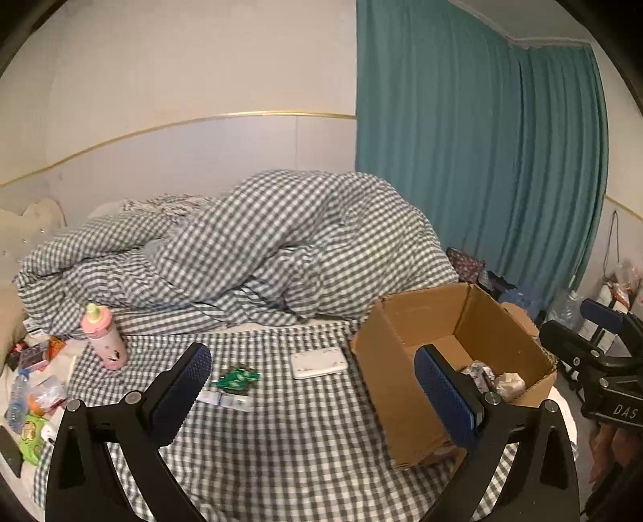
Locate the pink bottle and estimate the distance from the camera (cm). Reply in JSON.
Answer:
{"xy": [105, 339], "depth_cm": 38.4}

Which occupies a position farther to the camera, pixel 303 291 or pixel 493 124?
pixel 493 124

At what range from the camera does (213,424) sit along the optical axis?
1.144 ft

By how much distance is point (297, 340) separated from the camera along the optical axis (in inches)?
21.49

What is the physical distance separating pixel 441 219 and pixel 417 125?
742 mm

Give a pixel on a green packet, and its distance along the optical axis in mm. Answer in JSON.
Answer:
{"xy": [237, 378], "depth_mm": 403}

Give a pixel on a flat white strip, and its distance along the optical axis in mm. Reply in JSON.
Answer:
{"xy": [227, 400], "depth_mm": 395}

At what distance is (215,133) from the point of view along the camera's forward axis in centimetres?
107.1

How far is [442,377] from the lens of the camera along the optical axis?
8.2 centimetres

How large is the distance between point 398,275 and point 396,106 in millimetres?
1232

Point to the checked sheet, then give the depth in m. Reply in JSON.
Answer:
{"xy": [281, 442], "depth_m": 0.332}

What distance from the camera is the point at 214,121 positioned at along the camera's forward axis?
103.7cm

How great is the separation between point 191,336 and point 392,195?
0.65 meters

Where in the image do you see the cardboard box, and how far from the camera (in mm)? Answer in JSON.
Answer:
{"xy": [406, 398], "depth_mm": 288}

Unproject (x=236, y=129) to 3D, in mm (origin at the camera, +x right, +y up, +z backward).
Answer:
(-395, 756, -1087)

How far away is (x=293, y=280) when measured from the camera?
20.82 inches

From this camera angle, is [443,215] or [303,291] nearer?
[303,291]

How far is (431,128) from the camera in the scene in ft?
4.25

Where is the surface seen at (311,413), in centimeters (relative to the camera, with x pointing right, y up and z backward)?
(-0.1, -24.0, -38.3)

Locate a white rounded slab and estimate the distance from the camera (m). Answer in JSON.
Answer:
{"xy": [320, 362], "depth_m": 0.466}

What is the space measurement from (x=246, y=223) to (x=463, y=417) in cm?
48.6

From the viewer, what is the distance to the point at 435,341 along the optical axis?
50.8cm
